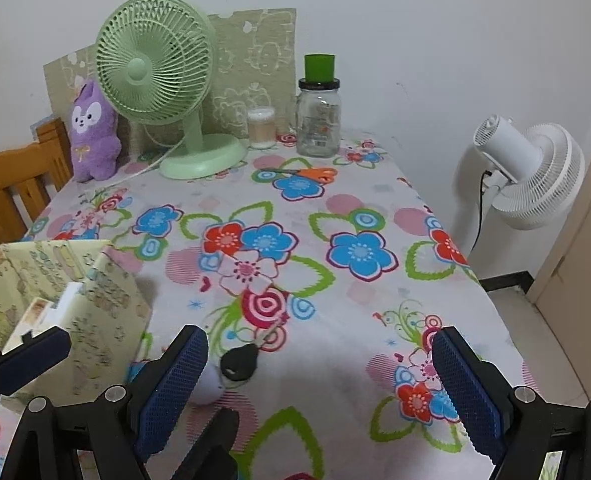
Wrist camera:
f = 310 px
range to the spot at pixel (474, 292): 29 cm
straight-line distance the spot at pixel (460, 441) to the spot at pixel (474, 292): 17 cm
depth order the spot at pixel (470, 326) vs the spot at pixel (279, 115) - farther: the spot at pixel (279, 115)
